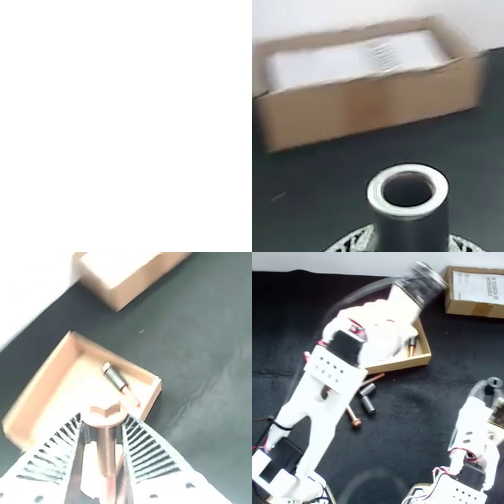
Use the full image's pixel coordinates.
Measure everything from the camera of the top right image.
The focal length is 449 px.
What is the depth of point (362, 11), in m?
0.441
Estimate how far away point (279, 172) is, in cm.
34.7
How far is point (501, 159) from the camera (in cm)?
35.1
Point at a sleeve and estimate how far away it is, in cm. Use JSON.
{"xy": [409, 225], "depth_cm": 10.5}
